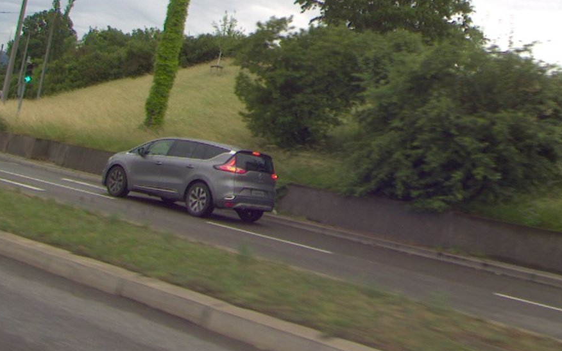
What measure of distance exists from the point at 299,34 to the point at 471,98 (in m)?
6.35

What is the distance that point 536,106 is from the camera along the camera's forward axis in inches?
515

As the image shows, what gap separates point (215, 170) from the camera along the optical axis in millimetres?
13701

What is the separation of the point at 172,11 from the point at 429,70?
1232 centimetres

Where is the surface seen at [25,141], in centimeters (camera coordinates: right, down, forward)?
(-1007, -133, 2610)

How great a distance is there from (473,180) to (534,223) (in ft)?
5.49

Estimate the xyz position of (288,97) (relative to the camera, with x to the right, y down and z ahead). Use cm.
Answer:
(26, -234, 1949)

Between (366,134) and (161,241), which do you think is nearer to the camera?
(161,241)

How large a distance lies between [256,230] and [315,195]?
11.9 ft

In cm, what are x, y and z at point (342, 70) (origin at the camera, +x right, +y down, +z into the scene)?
(202, -329, 2035)

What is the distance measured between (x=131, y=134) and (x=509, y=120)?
15675mm

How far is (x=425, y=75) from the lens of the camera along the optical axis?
14387mm

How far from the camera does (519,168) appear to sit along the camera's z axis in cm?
1383

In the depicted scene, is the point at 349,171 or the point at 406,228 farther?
the point at 349,171

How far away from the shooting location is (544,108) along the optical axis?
47.7 feet

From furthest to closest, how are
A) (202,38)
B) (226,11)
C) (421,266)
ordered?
(202,38), (226,11), (421,266)

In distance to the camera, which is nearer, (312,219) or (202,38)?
(312,219)

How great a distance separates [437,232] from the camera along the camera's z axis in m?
14.2

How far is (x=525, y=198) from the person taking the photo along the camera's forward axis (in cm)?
1482

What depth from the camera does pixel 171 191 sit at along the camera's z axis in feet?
47.7

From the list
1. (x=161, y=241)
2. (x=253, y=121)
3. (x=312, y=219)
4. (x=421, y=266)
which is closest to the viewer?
(x=161, y=241)

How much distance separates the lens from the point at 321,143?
19.8m

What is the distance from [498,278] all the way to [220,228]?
5.38 m
